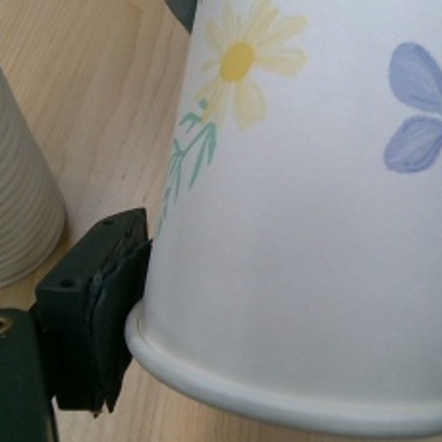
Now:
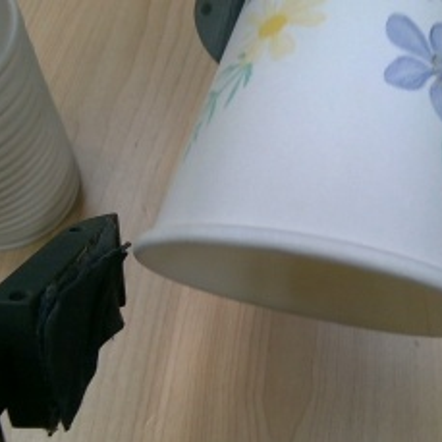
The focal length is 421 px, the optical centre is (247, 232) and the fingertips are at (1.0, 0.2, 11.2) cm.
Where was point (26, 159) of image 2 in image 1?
[6, 196]
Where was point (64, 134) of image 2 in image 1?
[47, 169]
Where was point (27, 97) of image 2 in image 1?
[4, 135]
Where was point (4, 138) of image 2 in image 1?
out of view
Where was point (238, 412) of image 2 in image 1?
out of view
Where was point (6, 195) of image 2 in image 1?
out of view
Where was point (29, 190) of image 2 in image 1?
[12, 227]
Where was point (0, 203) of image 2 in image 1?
out of view
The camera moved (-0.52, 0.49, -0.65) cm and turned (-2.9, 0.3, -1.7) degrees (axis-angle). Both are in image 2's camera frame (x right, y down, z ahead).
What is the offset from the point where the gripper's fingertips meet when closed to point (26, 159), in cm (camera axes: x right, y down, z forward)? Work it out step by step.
In image 1: (6, 196)
Lens distortion: small
Without the rotation = (6, 196) rotated by (2.9, -0.3, 1.7) degrees = (3, 167)
Shift in x = 3 − 26 = -23 px
Pixels from centre = 3 − 247 = -244 px
Depth = (focal length × move right − pixels from centre × move ahead) ÷ shift = (421 × (-0.52) − (-244) × (-0.65)) ÷ (-23) = (-218.92 − 158.6) ÷ (-23) = -377.52 ÷ (-23) = 16.4 cm
Right of the camera = (x − centre x) × depth ÷ focal length = (26 − 247) × 16.4 ÷ 421 = -8.6 cm
Down from the camera = (y − centre y) × depth ÷ focal length = (159 − 232) × 16.4 ÷ 421 = -2.8 cm
From the fingertips = (right, down, depth) − fingertips = (-8.6, -2.8, 16.4) − (1.0, 0.2, 11.2) = (-9.6, -3.0, 5.2) cm
Between the fingers? no
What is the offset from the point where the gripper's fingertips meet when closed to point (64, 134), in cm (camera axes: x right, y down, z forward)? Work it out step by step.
In image 1: (47, 169)
Lens distortion: small
Without the rotation = (47, 169) rotated by (2.9, -0.3, 1.7) degrees = (45, 141)
Shift in x = 45 − 64 = -19 px
Pixels from centre = 45 − 247 = -202 px
Depth = (focal length × move right − pixels from centre × move ahead) ÷ shift = (421 × (-0.52) − (-202) × (-0.65)) ÷ (-19) = (-218.92 − 131.3) ÷ (-19) = -350.22 ÷ (-19) = 18.4 cm
Right of the camera = (x − centre x) × depth ÷ focal length = (64 − 247) × 18.4 ÷ 421 = -8.0 cm
Down from the camera = (y − centre y) × depth ÷ focal length = (134 − 232) × 18.4 ÷ 421 = -4.3 cm
From the fingertips = (right, down, depth) − fingertips = (-8.0, -4.3, 18.4) − (1.0, 0.2, 11.2) = (-9.0, -4.5, 7.2) cm
Between the fingers? no
